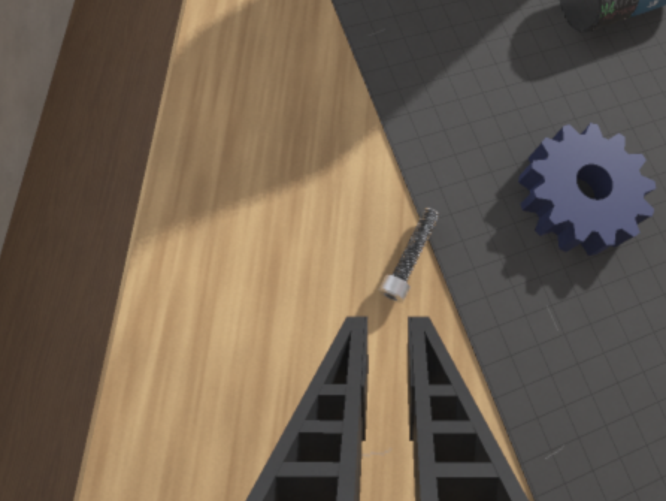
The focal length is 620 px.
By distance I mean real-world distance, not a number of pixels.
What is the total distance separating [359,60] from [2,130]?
2.301ft

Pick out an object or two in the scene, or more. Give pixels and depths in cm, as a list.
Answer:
- gear [601,175]: 21.6 cm
- bolt [409,259]: 20.6 cm

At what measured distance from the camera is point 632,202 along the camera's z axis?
0.209 meters

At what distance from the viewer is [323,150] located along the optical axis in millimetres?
223

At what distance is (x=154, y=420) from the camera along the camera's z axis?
7.70 inches

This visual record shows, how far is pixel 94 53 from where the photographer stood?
920 millimetres

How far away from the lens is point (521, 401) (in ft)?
0.664

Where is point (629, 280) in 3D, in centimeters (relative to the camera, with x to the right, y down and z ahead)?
(10.7, 1.1, 21.6)

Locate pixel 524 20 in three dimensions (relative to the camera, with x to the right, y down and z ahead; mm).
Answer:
(79, -95, 244)

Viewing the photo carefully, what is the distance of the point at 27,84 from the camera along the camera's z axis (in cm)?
83.8

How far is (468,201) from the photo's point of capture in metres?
0.220

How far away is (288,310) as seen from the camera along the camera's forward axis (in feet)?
0.679

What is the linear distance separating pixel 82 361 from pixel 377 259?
686 mm
